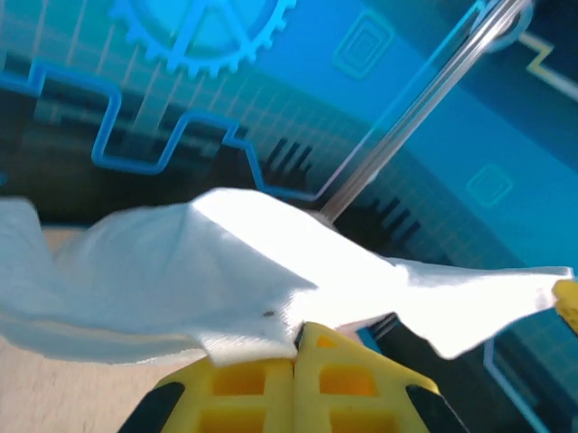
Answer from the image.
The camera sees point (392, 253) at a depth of 36.8 in.
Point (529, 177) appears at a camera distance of 28.6 in.
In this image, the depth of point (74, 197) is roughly 24.5 in.
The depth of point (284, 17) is 22.6 in.
